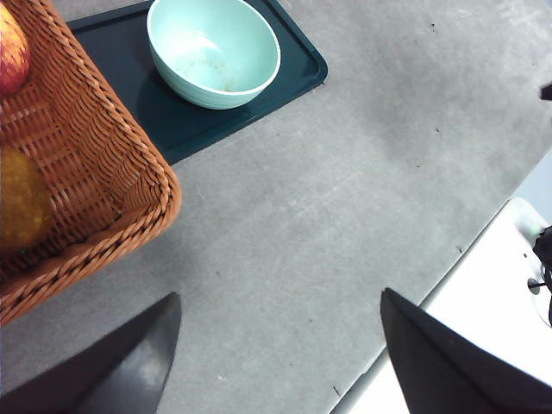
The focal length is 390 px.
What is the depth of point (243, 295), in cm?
33.4
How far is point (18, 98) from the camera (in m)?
0.314
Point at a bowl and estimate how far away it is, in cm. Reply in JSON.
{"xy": [216, 49], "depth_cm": 41.3}
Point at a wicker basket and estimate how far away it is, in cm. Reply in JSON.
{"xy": [114, 187], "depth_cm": 30.9}
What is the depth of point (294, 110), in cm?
43.2
